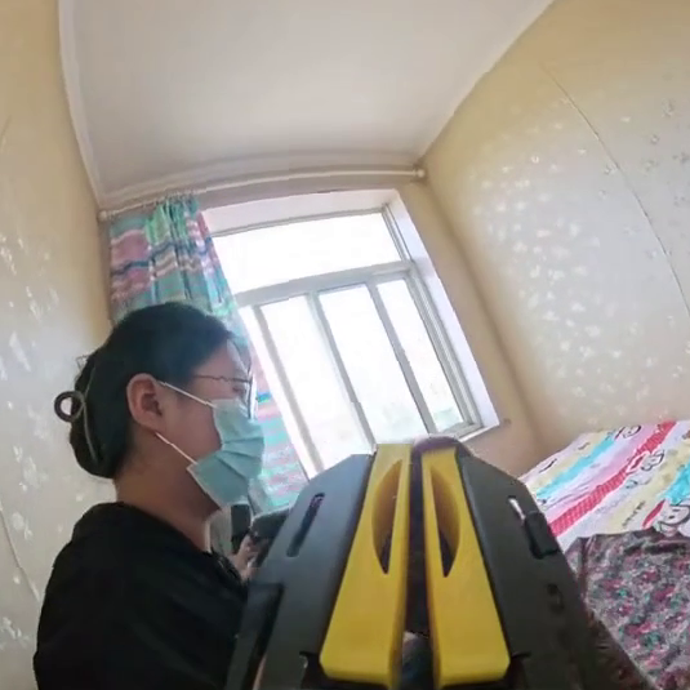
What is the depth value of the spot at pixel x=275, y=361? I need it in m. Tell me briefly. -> Looks like 2.42 metres.
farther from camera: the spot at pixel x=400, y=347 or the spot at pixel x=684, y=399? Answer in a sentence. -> I'd go with the spot at pixel x=400, y=347.
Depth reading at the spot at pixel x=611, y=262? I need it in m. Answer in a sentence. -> It's about 1.74 metres away.
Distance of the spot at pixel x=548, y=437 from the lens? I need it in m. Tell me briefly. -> Roughly 2.41 metres from the viewpoint.
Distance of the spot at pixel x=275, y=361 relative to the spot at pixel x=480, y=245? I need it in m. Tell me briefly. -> ~1.71 metres
